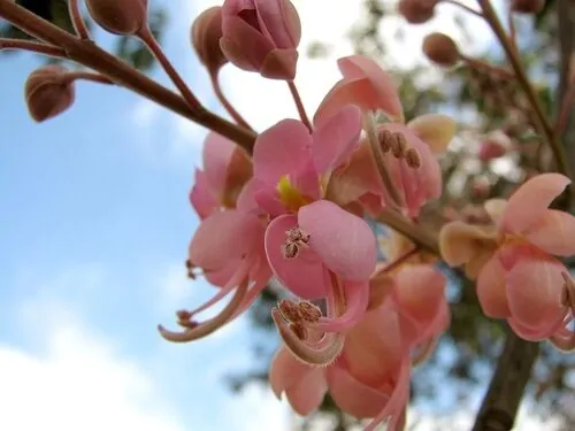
(1) Give me the range from the camera to the pink petal at (x=294, y=267). Use inches. Digits only.
Solution: 7.1
(2) Please tell me the depth of the curved stamen filament at (x=208, y=323) as seen from the camera. Use inches. Digits only.
Solution: 7.4
(3) Work out how far the stem at (x=168, y=67) is from the camera's viewpoint. Use inches. Digits only.
Solution: 7.4
